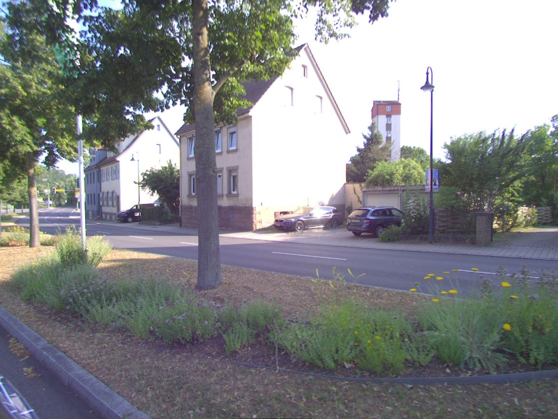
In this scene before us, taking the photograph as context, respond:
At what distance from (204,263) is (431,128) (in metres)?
10.3

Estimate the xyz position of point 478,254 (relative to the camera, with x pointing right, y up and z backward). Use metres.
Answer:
(6.47, -1.43, -11.38)

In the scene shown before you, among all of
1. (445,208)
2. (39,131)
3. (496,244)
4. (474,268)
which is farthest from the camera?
(445,208)

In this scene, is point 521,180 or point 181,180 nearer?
point 521,180

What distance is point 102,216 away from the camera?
148 feet

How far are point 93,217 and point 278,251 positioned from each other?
44377mm

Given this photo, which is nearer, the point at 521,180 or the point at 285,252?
the point at 285,252

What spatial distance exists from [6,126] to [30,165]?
213cm

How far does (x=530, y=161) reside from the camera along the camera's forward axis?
1782 cm

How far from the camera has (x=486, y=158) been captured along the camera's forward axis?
16.8 m

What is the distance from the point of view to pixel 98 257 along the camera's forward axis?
28.0 feet

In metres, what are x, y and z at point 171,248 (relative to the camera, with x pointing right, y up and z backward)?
(-4.49, -1.58, -14.40)

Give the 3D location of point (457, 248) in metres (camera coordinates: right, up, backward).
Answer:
(6.52, -1.37, -12.85)

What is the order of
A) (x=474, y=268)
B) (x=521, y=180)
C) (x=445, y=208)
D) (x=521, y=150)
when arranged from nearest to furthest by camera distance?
1. (x=474, y=268)
2. (x=445, y=208)
3. (x=521, y=150)
4. (x=521, y=180)

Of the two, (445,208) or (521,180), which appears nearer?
(445,208)

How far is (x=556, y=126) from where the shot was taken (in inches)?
1284

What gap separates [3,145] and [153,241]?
24.9 ft

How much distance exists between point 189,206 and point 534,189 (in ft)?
98.8

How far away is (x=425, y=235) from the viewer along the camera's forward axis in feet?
47.2

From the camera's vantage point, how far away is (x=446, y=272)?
8.30 m

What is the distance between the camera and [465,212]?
15985 mm

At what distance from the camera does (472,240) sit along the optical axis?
43.3 ft

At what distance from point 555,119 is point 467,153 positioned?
74.7ft
